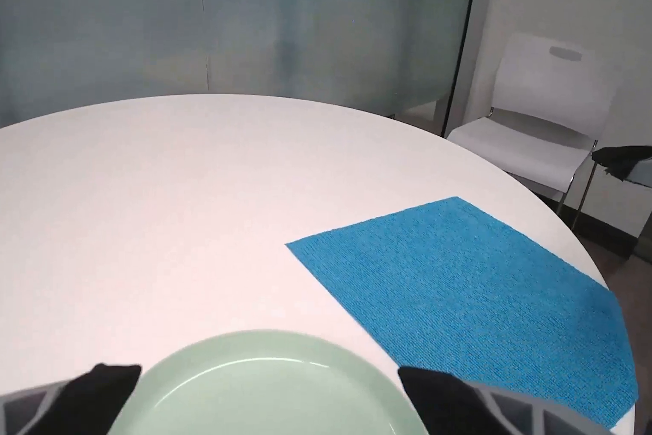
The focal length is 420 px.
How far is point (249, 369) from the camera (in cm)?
28.2
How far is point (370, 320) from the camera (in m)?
0.319
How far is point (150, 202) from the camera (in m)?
0.465
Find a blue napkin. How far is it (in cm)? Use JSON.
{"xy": [450, 288], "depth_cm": 35.0}
